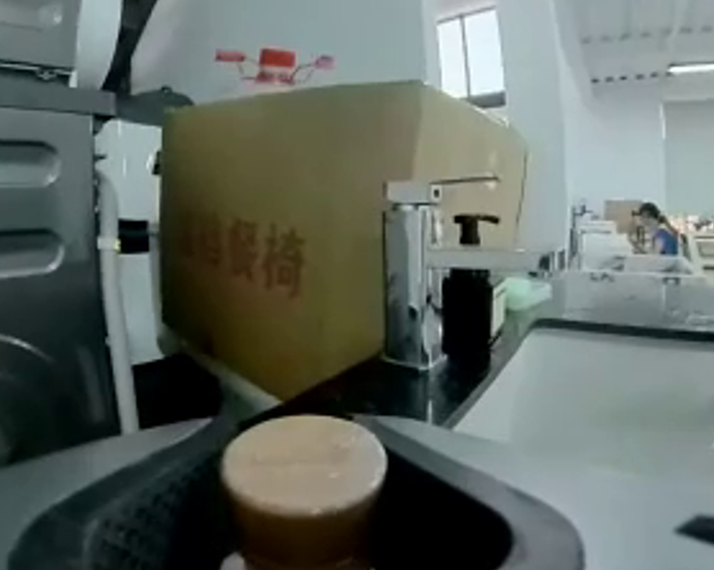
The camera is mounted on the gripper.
Which is further into the scene, pixel 378,332 or the faucet? Format: JSON
Answer: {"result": "pixel 378,332"}
